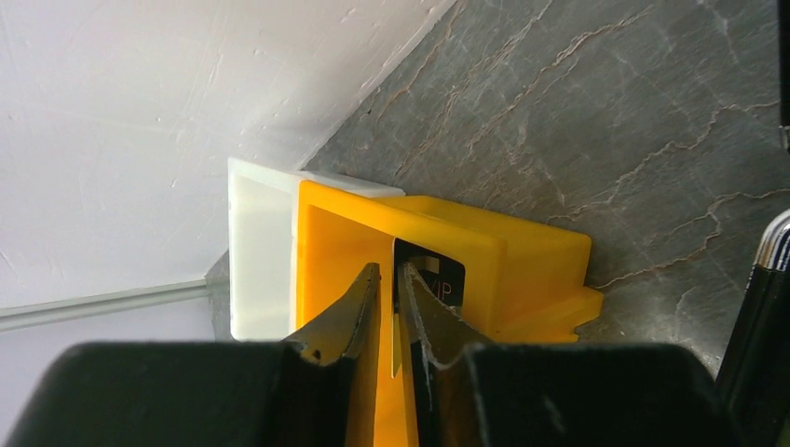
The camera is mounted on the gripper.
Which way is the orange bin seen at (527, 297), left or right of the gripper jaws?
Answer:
Confirmed: right.
